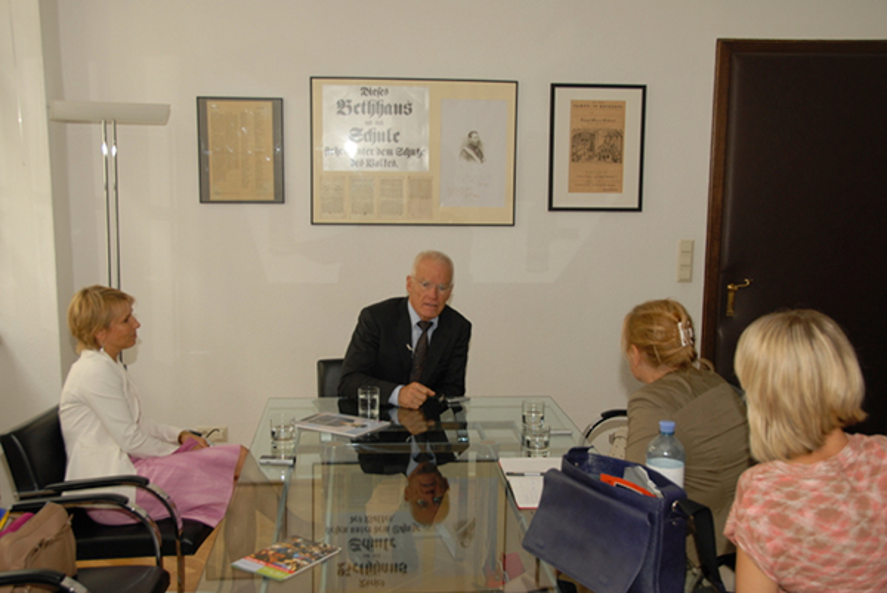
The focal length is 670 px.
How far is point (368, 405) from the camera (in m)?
2.436
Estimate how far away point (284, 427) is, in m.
2.115
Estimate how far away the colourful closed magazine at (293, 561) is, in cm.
144.6
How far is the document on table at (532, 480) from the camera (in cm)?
185.8
